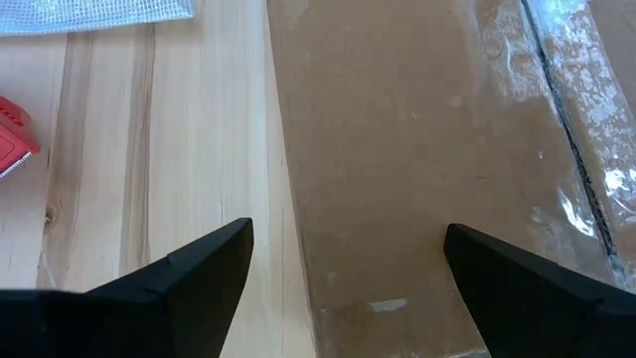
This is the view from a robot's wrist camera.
would 30 cm of forward travel leave the gripper short of the crinkled silvery plastic bag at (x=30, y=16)
Reply YES or NO. -> NO.
Move the end effector until it points at the crinkled silvery plastic bag — how far in each direction, sideways and vertical, in cm? -> 20.5 to the left, 8.7 up
